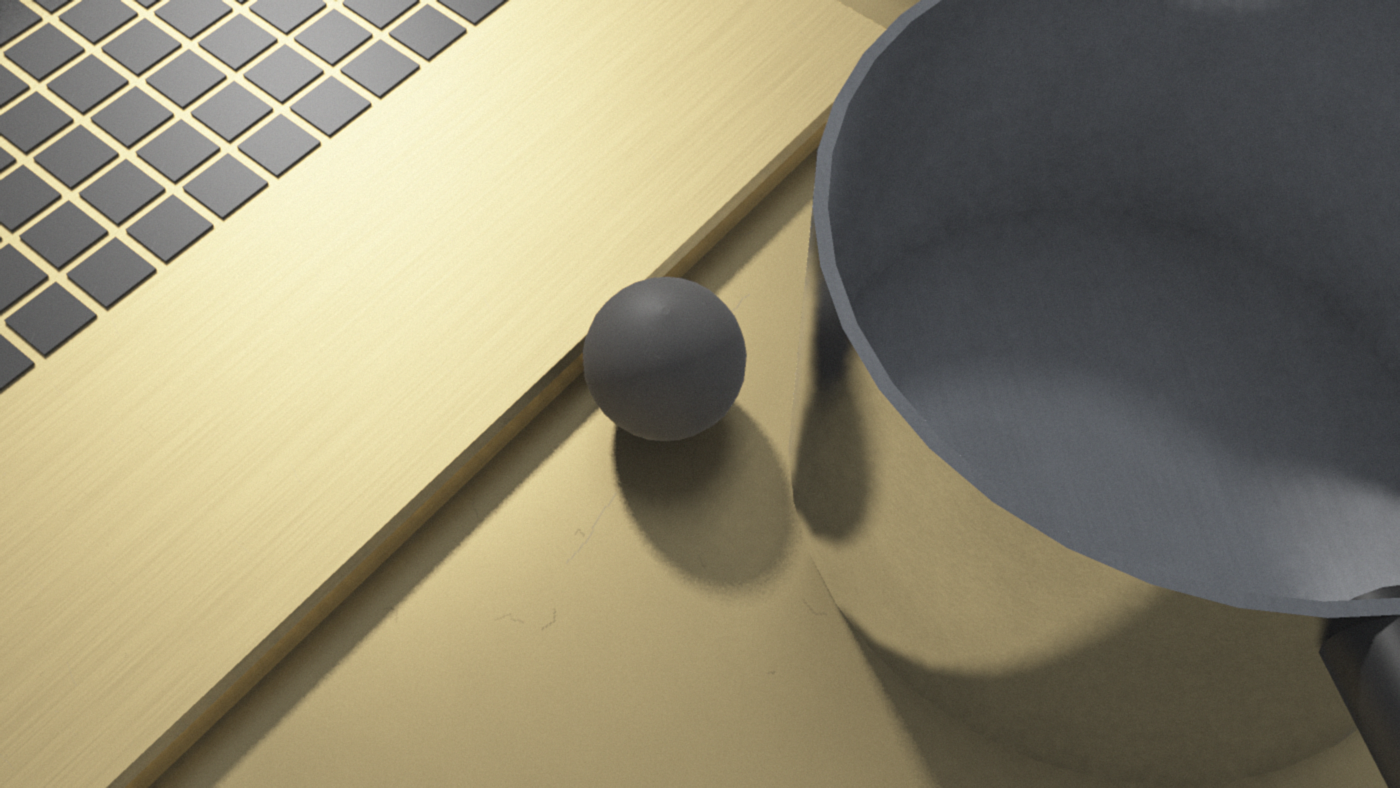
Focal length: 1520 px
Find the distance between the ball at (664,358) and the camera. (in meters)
0.349 m
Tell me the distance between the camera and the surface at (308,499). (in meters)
0.354 m
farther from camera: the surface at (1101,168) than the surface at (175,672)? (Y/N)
Y
